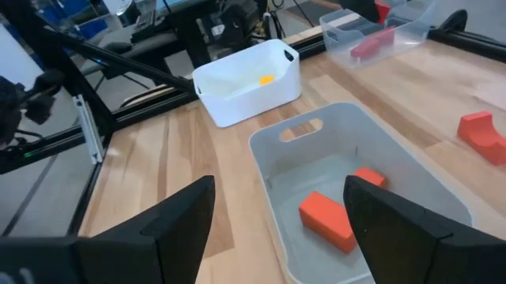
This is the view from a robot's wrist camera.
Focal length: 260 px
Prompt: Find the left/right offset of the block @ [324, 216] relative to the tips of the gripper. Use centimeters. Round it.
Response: Roughly 6 centimeters right for the block @ [324, 216].

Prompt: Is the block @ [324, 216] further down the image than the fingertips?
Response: Yes.

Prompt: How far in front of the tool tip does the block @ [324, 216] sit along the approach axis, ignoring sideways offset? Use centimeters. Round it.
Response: That'd be 12 centimeters.

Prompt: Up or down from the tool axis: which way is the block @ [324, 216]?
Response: Go down.

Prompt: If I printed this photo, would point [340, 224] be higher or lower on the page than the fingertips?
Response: Point [340, 224] is lower in the photo.

